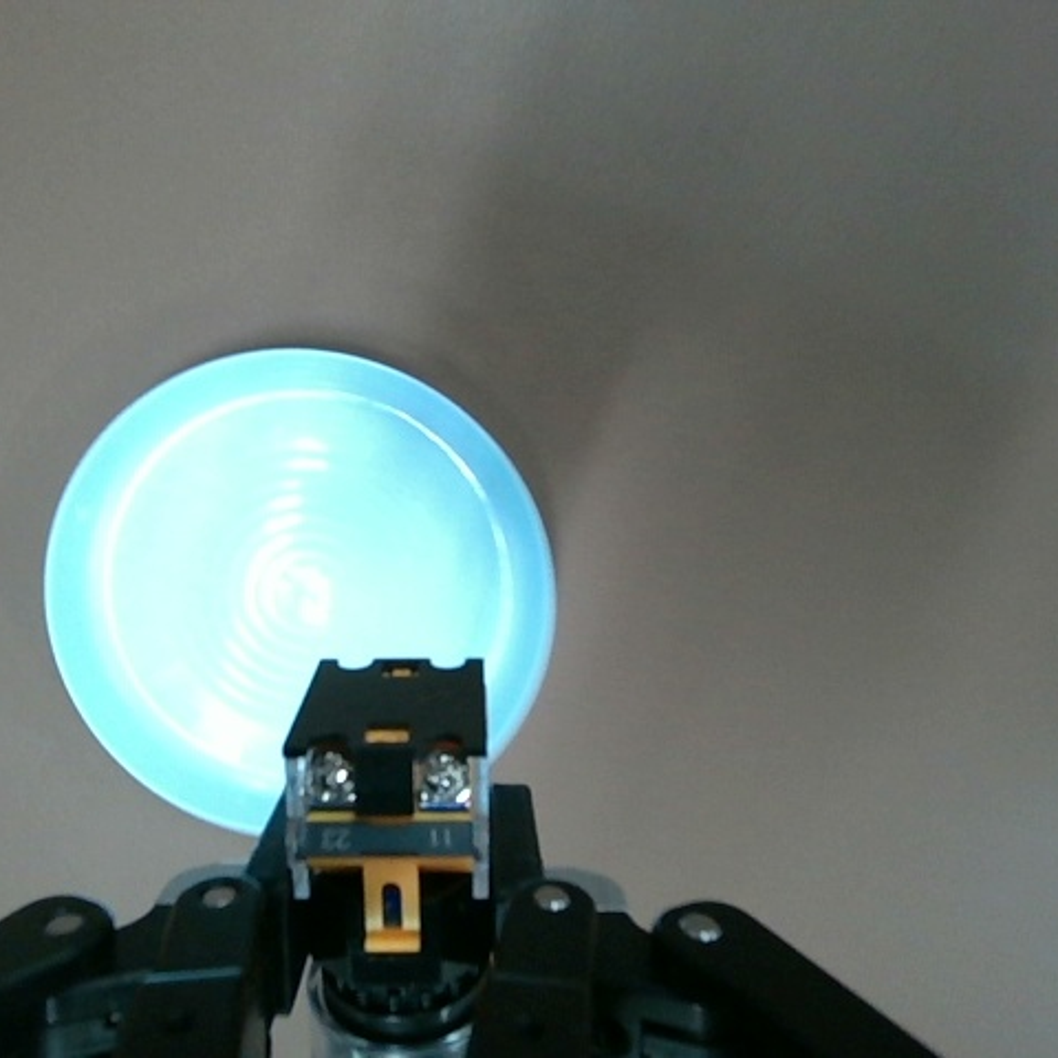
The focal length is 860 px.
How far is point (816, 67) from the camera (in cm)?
30.2
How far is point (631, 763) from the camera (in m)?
0.35
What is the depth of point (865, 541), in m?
0.34
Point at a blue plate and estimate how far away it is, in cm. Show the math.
Pixel: (292, 508)
Endpoints: (55, 655), (532, 498)
Size in pixels = √((532 - 55)² + (655 - 498)²) = 502 px
Physical size ≈ 18.4 cm
Distance = focal length · physical size / size in pixels = 860 · 18.4 / 502 = 31.5 cm
